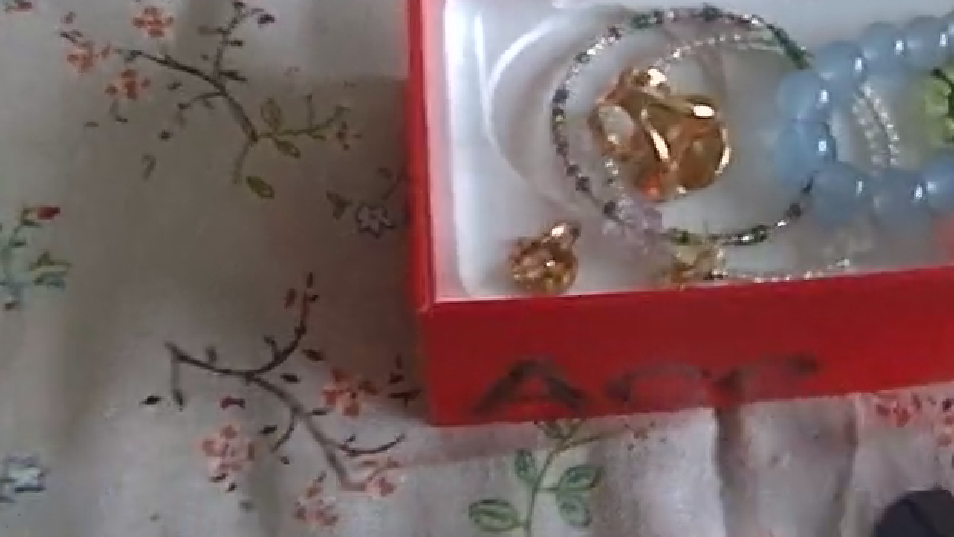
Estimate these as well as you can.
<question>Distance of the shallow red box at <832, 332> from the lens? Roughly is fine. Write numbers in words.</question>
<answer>Two hundred millimetres</answer>
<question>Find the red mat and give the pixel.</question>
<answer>No red mat in this image</answer>
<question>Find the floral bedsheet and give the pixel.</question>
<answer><68, 91></answer>
